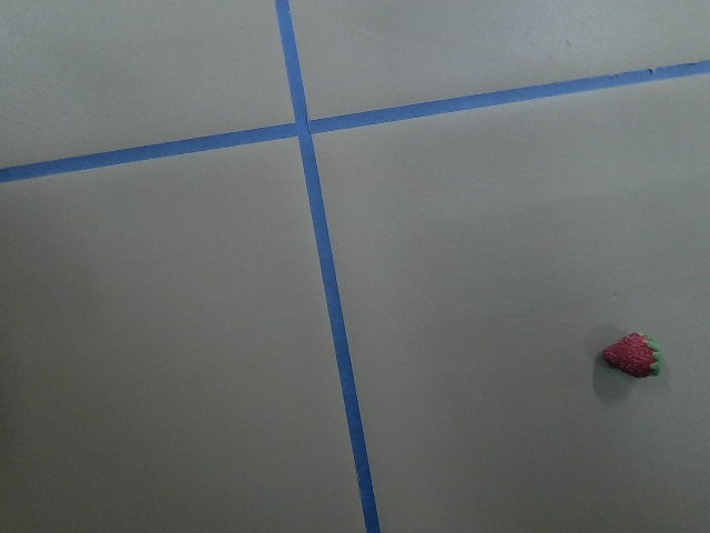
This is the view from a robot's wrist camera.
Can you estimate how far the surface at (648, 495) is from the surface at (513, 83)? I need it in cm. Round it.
Somewhere around 32 cm.
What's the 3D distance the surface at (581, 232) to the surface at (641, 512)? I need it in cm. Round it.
Roughly 21 cm in a straight line.
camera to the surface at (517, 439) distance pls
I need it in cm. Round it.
I'd say 37 cm.
